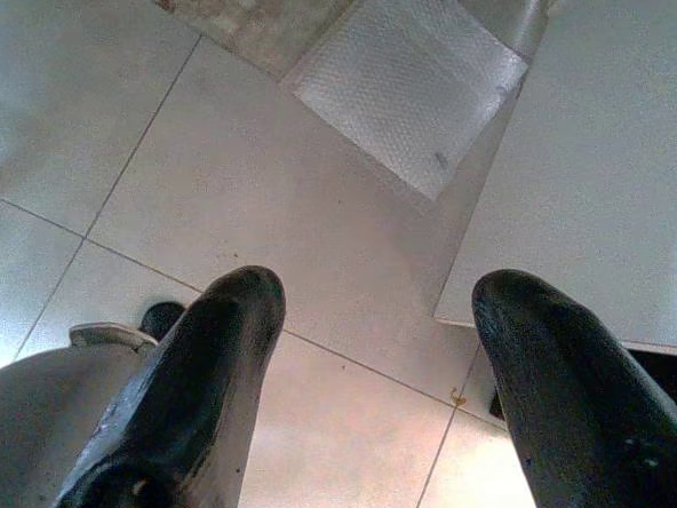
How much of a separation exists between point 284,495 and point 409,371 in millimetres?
254

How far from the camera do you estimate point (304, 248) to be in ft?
2.234

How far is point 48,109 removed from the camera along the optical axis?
62.0 centimetres

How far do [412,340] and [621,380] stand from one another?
2.150ft

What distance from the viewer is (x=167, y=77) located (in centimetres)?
65.7

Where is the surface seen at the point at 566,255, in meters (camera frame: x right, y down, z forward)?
(0.235, 0.002, 0.472)

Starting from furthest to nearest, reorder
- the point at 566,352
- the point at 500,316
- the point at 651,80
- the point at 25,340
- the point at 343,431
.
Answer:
the point at 343,431
the point at 25,340
the point at 651,80
the point at 500,316
the point at 566,352

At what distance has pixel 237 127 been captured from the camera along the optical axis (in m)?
0.672

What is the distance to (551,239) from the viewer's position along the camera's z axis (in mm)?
507

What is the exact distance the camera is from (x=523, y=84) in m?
0.762

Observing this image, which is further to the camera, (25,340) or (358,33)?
(358,33)

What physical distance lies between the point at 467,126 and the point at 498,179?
103mm

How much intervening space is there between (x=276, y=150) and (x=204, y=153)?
0.341ft

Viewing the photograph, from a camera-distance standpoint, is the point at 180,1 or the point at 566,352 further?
the point at 180,1

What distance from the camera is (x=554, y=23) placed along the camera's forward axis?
77.2cm

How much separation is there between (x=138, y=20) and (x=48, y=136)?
0.697ft

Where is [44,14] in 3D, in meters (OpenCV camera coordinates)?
(-0.412, -0.335, 0.629)

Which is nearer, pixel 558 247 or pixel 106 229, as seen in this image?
pixel 558 247

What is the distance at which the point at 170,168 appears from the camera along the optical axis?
647 millimetres

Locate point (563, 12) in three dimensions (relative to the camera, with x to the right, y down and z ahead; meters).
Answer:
(0.381, -0.411, 0.765)

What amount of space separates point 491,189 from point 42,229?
65.1 centimetres

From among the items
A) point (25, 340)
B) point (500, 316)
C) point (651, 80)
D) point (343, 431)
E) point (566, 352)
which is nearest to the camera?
point (566, 352)

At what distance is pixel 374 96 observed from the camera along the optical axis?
0.717 metres
